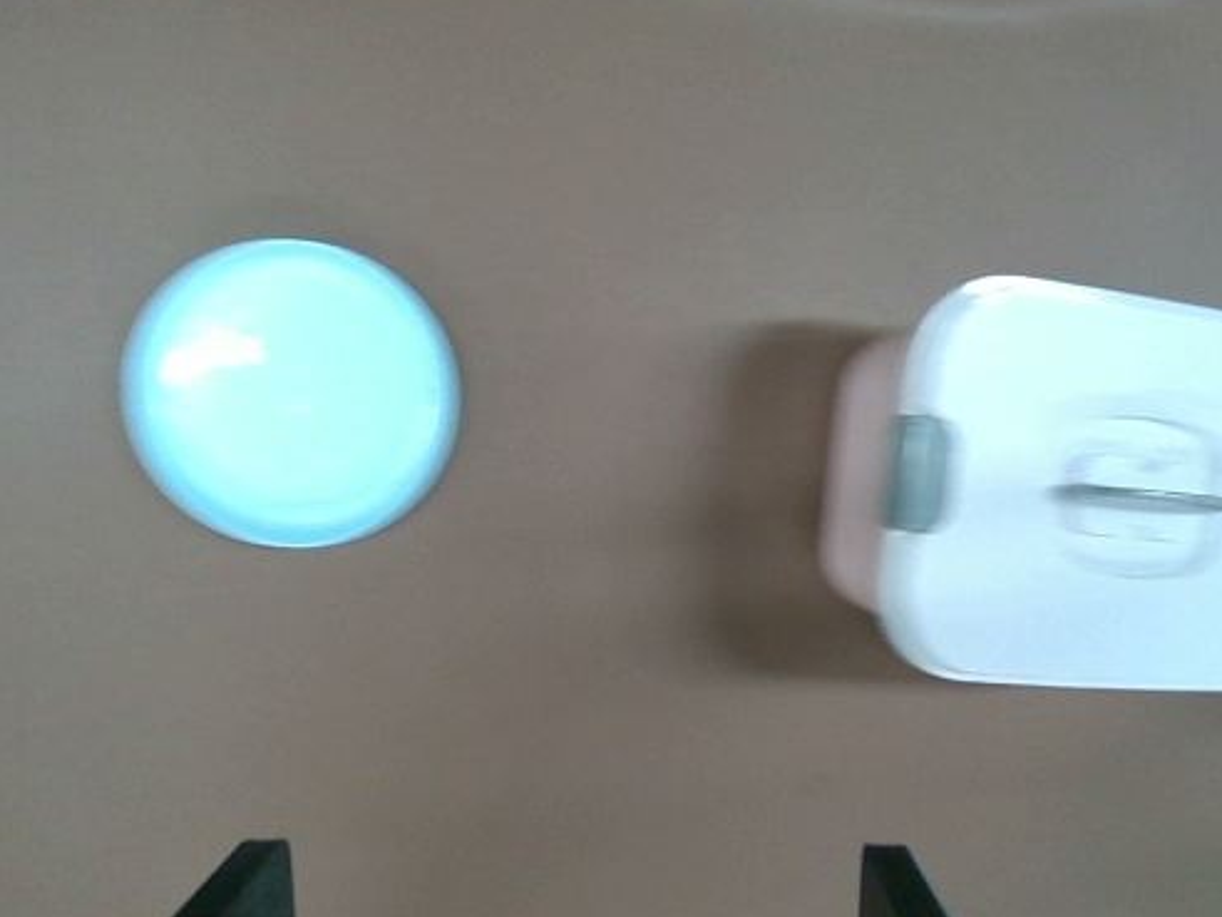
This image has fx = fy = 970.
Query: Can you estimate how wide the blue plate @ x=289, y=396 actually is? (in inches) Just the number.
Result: 7.8
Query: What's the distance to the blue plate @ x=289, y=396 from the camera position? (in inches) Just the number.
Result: 23.5
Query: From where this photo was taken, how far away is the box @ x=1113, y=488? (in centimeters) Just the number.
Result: 57.8
